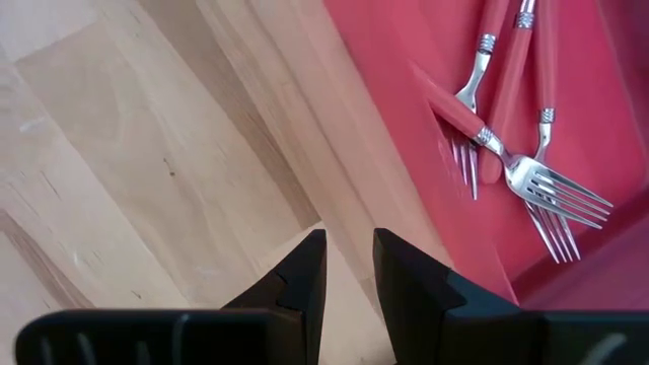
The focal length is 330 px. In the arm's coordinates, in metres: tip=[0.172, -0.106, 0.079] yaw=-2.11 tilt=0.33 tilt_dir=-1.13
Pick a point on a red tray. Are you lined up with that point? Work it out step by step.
Red tray: at (395, 30)
Spot straight below the gripper: (313, 201)
Gap right in the image: about 0.050 m
Gap up in the image: about 0.102 m
Image right, in the arm's axes = (cos(yaw), sin(yaw)) = (cos(-2.11), sin(-2.11)) = (-0.513, -0.858)
Image up, in the arm's axes = (-sin(yaw), cos(yaw)) = (0.858, -0.513)
Move = gap right * image right + gap up * image up = 0.050 * (-0.513, -0.858) + 0.102 * (0.858, -0.513) = (0.062, -0.095) m
New position = tip + move = (0.172, -0.106) + (0.062, -0.095) = (0.234, -0.201) m
Length of the move = sqrt(0.062^2 + (-0.095)^2) = 0.113 m
Lined up (within 0.02 m)? 0.113 >= 0.02, so no
